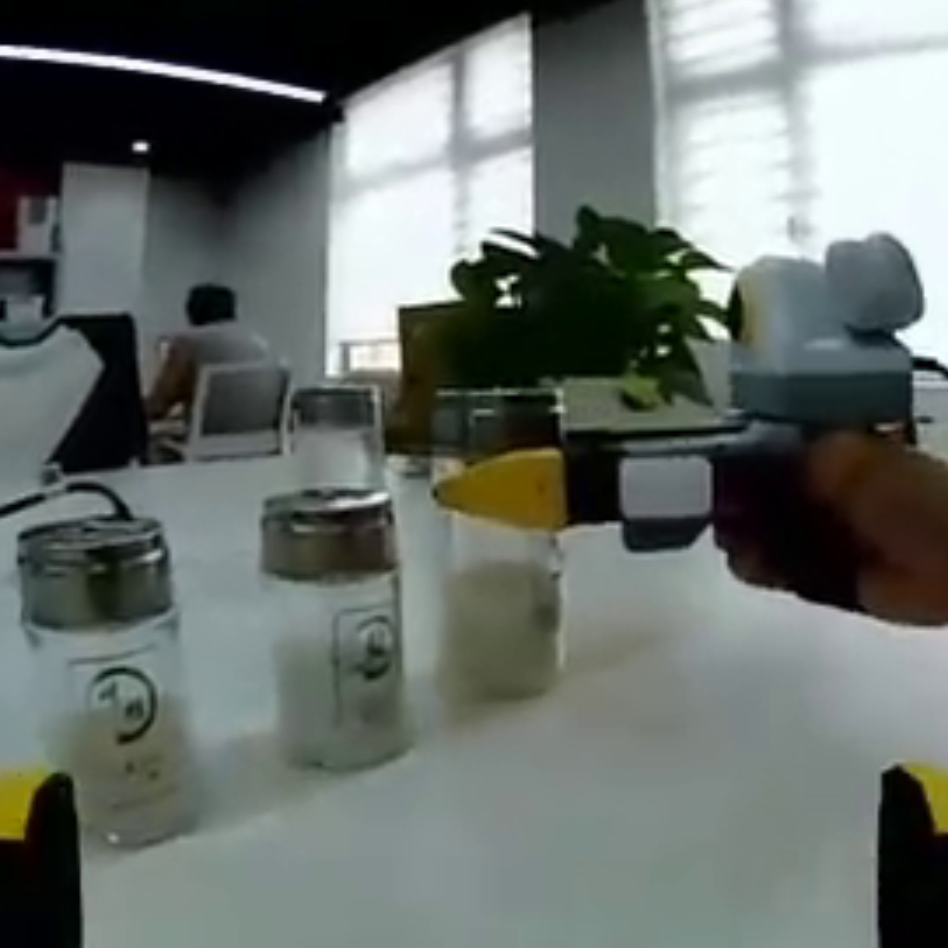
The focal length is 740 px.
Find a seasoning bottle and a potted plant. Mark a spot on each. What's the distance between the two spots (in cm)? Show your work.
Seasoning bottle: at (327, 536), depth ~ 22.1 cm
Potted plant: at (596, 316), depth ~ 93.0 cm
Gap in the image plane ~ 28.4 cm
Depth gap = 93.0 - 22.1 = 70.9 cm
Straight-line distance = sqrt(gap in the image plane**2 + depth gap**2) = sqrt(28.4**2 + 70.9**2) = 76.4 cm
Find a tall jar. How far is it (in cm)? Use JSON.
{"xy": [99, 620], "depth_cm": 16.5}
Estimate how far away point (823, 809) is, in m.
0.19
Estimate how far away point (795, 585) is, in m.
0.27
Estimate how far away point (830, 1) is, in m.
2.06
